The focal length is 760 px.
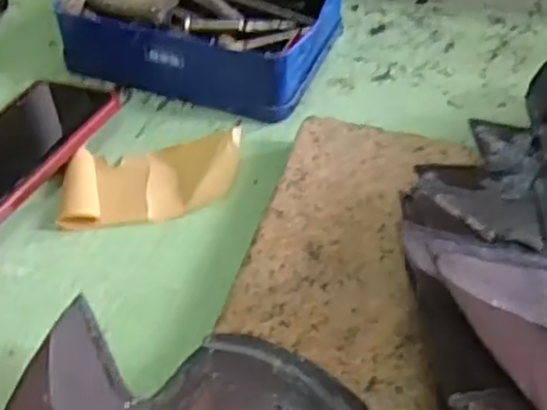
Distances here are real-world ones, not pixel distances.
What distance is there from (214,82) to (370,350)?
0.695 ft

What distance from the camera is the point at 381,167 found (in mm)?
431

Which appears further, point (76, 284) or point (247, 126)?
point (247, 126)

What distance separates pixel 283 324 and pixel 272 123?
6.72 inches

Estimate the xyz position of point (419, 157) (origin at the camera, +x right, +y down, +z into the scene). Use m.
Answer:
(0.083, -0.027, 0.437)

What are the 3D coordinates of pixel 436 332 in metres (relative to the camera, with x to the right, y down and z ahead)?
(0.065, 0.051, 0.306)

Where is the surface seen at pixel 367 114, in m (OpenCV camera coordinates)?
(0.061, -0.059, 0.498)

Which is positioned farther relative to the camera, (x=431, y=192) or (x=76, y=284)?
(x=76, y=284)

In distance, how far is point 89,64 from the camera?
515 millimetres

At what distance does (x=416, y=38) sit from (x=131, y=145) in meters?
0.22

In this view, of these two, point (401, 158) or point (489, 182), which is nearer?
point (489, 182)

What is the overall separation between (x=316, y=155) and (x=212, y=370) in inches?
6.00

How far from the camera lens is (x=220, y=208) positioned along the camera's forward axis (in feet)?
1.45

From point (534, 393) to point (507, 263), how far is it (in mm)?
50

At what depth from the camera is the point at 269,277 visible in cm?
38.1

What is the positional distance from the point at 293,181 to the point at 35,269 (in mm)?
152

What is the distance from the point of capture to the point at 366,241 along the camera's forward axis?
0.40 metres

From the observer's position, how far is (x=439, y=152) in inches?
17.34

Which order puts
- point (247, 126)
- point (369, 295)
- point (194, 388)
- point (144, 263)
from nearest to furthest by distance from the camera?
point (194, 388)
point (369, 295)
point (144, 263)
point (247, 126)

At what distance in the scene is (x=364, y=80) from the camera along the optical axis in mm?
519

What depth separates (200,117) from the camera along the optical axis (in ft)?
1.64

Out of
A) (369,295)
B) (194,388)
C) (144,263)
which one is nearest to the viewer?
(194,388)

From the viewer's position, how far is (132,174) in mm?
461
